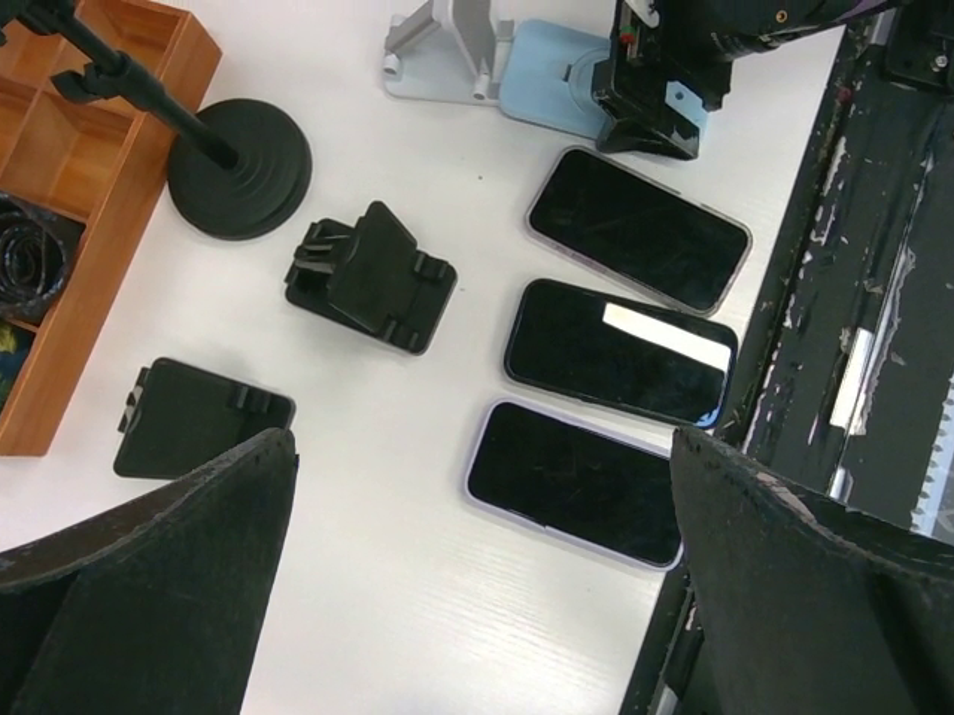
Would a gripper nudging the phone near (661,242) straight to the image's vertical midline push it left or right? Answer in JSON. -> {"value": "left"}
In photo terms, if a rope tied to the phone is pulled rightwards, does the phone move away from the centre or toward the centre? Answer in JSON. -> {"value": "away from the centre"}
